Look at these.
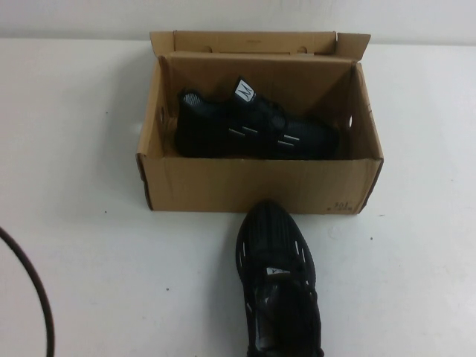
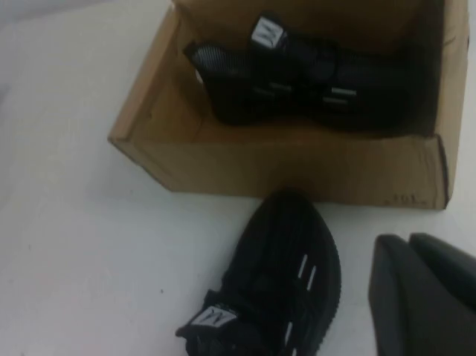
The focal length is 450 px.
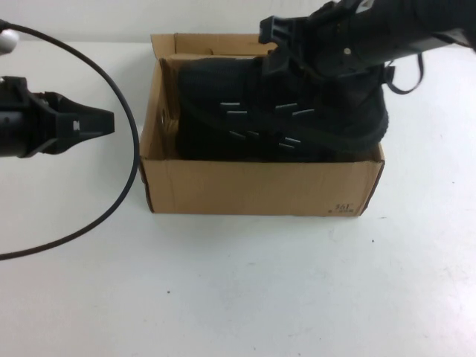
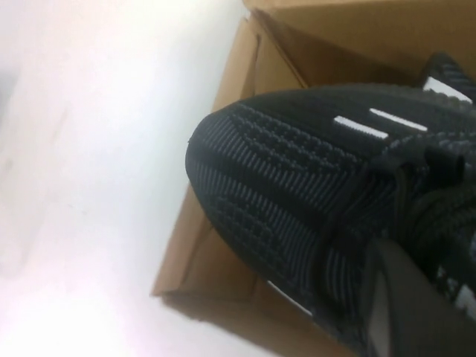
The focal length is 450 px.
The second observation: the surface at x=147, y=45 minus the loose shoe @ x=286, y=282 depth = 37 centimeters
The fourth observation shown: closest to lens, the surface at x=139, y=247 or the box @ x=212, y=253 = The box @ x=212, y=253
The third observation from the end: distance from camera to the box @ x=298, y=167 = 40 centimeters
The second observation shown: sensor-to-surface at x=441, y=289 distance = 7 centimeters
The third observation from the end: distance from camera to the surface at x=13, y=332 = 55 centimeters
